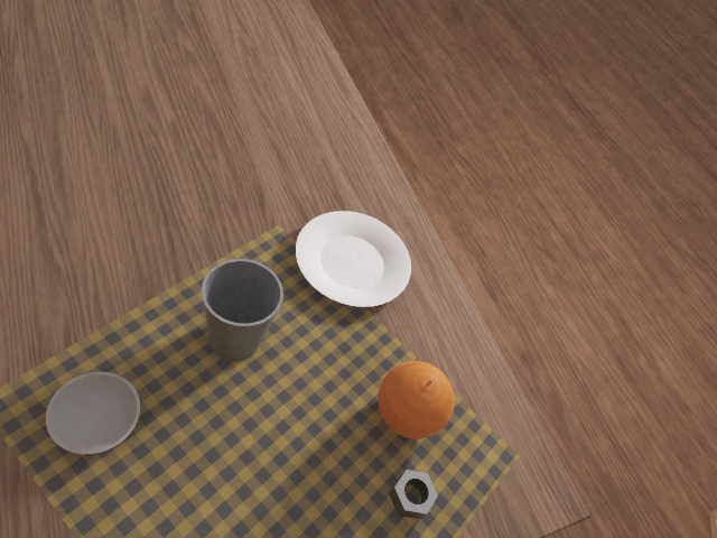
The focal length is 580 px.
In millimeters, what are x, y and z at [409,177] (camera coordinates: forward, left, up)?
(1816, -159, 285)

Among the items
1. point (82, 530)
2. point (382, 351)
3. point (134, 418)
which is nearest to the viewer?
point (82, 530)

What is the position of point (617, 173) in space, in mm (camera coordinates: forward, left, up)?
(2115, -944, 349)

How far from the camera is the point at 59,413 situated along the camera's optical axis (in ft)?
1.738

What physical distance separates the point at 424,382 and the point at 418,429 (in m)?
0.046

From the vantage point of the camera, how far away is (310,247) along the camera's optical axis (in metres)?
0.716

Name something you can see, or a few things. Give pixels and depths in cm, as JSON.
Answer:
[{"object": "plate", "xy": [353, 259], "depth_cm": 73.0}, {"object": "nut", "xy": [424, 489], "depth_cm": 57.1}, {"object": "cup", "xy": [240, 303], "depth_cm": 62.2}, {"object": "bowl", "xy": [92, 413], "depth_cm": 54.3}]

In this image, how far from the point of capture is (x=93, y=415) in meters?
0.542

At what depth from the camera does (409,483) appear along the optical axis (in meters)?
0.580

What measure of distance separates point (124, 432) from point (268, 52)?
0.654 metres

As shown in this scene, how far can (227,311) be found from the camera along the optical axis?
0.626 metres

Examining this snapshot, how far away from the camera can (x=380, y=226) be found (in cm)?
76.0

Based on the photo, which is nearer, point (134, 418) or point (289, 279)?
point (134, 418)

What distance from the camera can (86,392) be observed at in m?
0.550

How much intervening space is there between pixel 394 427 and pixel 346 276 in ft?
0.676

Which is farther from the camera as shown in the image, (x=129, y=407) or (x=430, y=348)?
(x=430, y=348)

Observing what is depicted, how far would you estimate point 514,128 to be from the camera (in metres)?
2.118

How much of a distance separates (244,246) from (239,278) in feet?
0.390
